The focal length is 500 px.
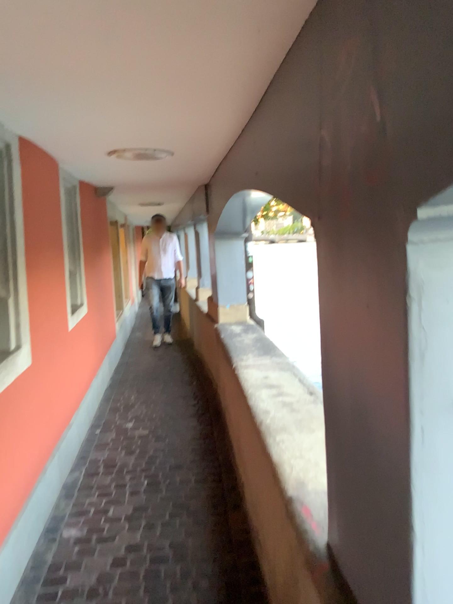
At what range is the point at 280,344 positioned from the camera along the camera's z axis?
137 inches

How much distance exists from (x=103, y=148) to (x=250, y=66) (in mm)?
1642

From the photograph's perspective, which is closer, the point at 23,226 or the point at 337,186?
the point at 337,186

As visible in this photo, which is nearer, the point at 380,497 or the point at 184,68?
the point at 380,497

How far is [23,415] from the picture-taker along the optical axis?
7.62 feet

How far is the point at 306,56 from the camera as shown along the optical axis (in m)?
1.23

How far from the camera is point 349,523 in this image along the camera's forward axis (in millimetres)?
1144

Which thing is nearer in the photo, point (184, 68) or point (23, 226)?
point (184, 68)

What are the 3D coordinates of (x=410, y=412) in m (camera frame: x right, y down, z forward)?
(0.31, 0.20, 0.84)

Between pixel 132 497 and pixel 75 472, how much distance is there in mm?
532

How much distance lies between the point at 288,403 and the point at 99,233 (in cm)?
296

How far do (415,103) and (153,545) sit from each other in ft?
7.55

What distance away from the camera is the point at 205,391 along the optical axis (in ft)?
15.3

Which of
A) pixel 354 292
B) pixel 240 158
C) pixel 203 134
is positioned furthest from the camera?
pixel 240 158

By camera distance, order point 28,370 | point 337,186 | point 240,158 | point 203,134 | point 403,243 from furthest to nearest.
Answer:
point 240,158, point 203,134, point 28,370, point 337,186, point 403,243

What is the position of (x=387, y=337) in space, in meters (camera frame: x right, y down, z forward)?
(0.28, 0.07, 0.86)

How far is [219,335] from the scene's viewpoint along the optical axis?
4.25 metres

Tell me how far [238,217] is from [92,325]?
155 cm

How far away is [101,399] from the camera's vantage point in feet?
14.7

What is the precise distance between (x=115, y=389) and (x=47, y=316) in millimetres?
2064

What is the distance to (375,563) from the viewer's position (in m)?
0.99

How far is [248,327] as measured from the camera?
4.19 metres

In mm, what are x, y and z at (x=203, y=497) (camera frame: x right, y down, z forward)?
(-126, 1130, 2793)
